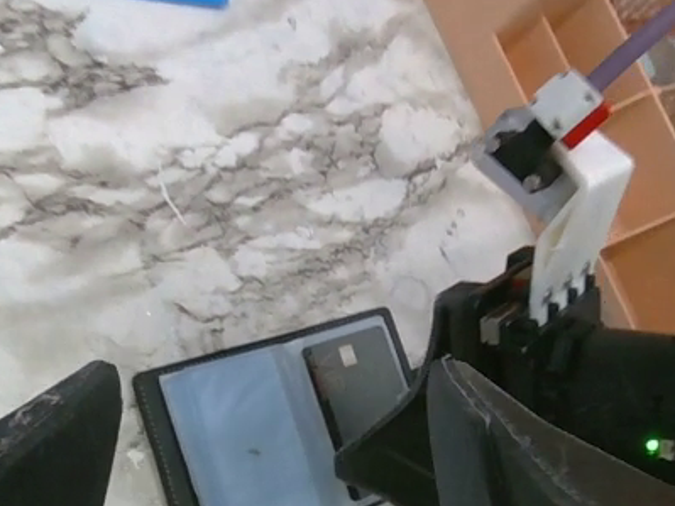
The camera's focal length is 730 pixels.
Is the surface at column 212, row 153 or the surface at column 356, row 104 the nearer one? the surface at column 212, row 153
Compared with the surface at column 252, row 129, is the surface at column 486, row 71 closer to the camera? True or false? false
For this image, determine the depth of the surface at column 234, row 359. 37.3 cm
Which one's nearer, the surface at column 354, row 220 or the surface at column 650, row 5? the surface at column 354, row 220
